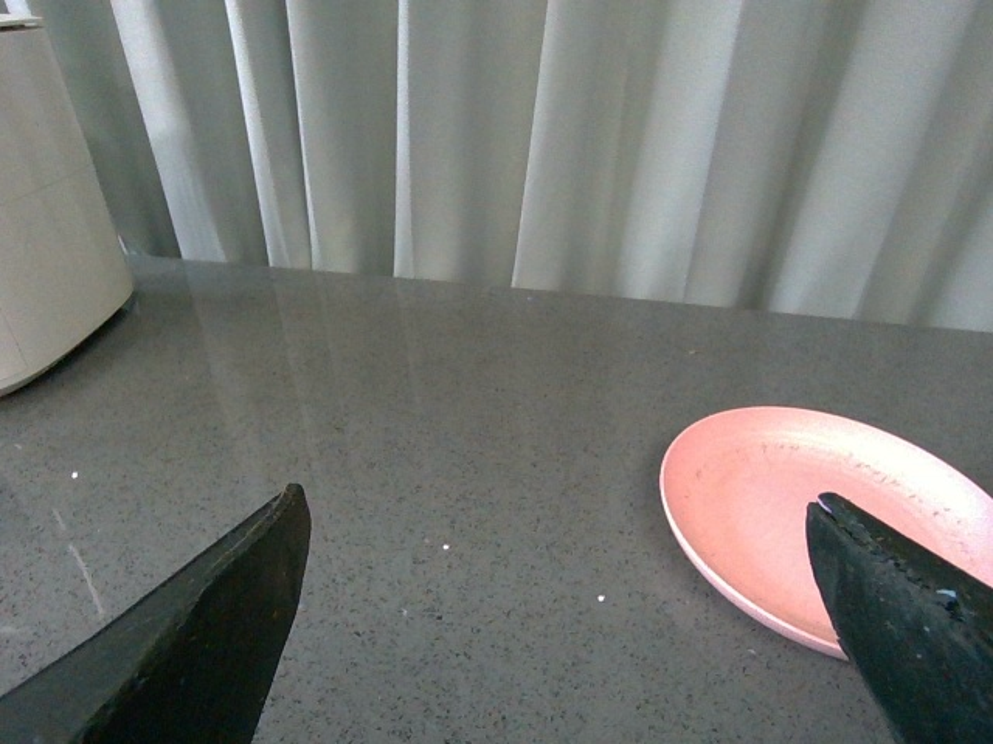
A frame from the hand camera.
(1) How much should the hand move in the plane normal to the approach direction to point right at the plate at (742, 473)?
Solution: Go 0.180 meters to the right and 0.226 meters down.
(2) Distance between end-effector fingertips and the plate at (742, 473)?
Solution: Around 0.412 meters to the plate at (742, 473).
